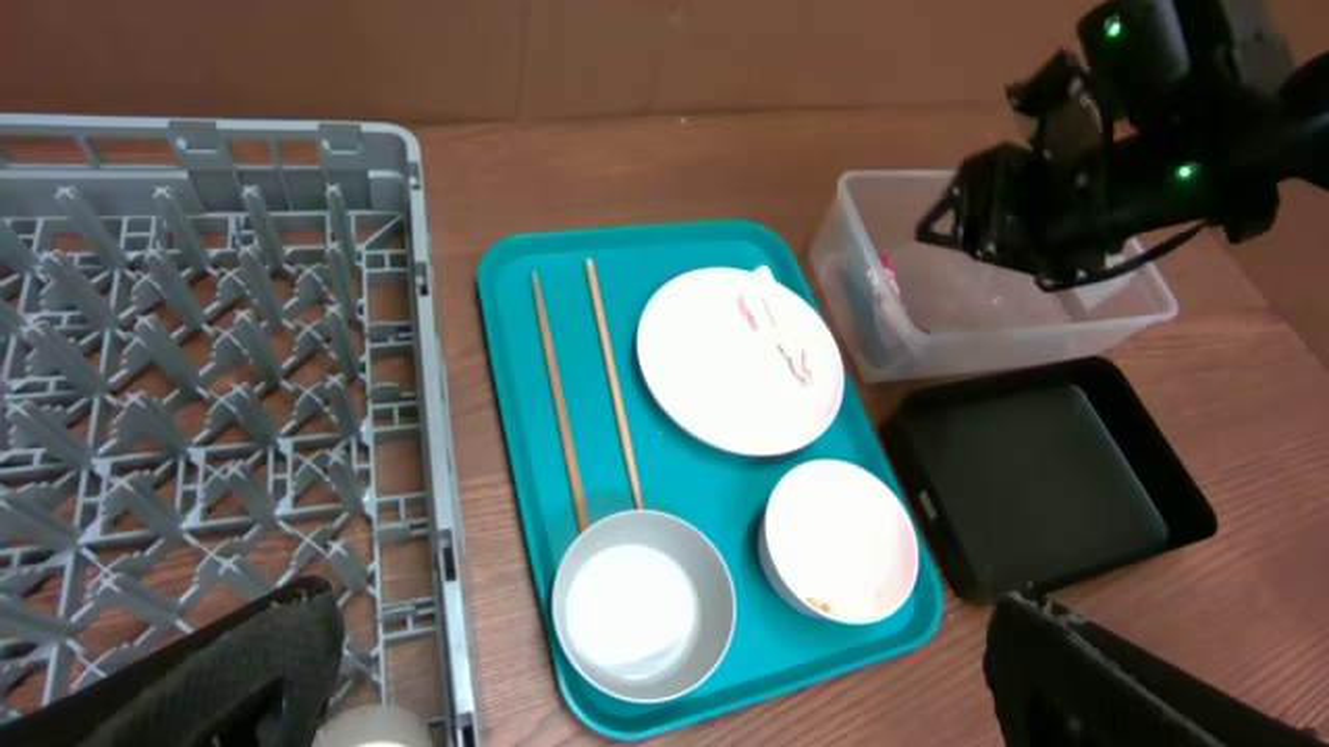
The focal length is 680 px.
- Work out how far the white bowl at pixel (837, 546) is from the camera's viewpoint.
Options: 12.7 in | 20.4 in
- 20.4 in
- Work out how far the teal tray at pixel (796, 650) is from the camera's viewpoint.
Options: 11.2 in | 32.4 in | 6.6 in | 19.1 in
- 19.1 in
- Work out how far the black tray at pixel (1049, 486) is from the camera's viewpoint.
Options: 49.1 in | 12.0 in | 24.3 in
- 24.3 in
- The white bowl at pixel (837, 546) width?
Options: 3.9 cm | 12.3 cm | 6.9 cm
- 12.3 cm
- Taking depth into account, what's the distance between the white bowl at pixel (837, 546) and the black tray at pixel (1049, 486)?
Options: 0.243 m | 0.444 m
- 0.243 m
